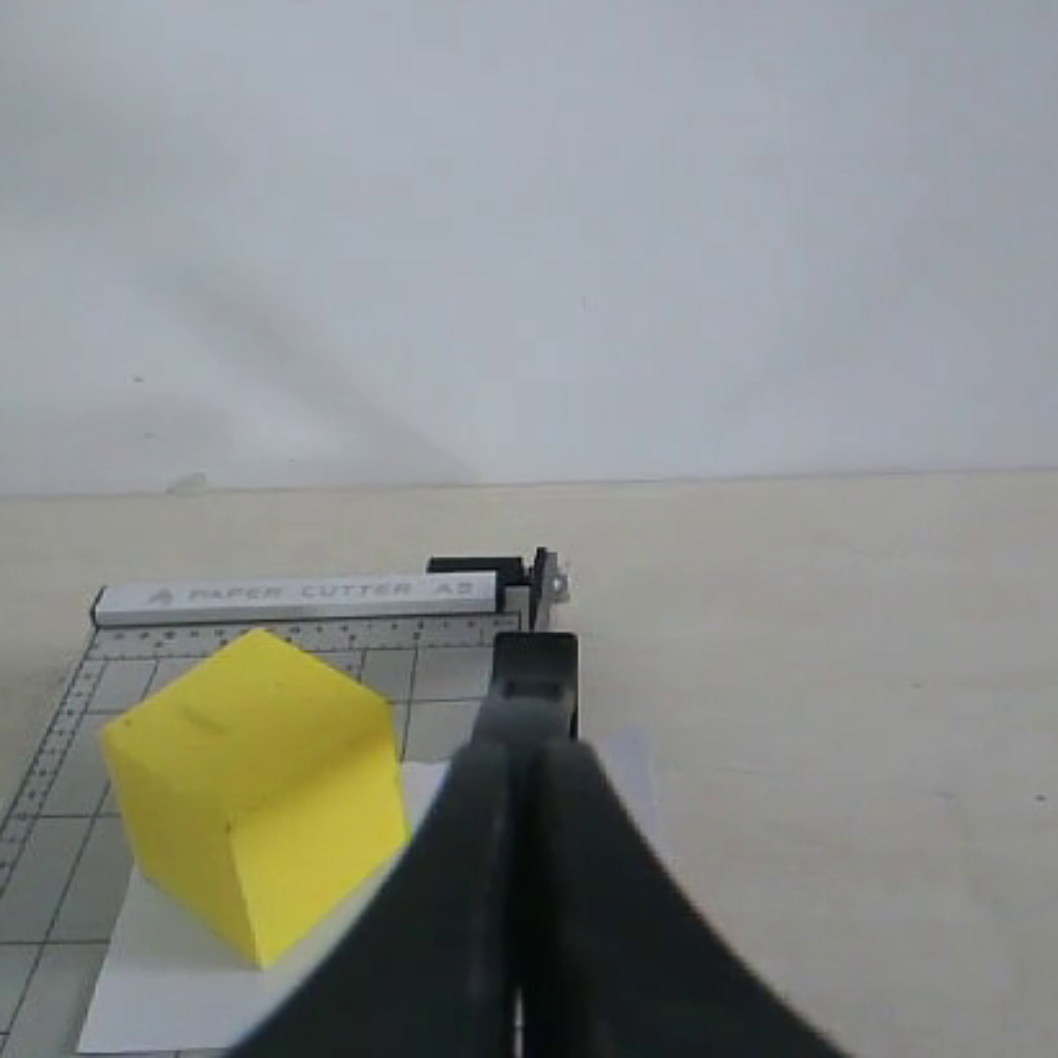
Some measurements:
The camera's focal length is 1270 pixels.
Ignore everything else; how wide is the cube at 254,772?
91mm.

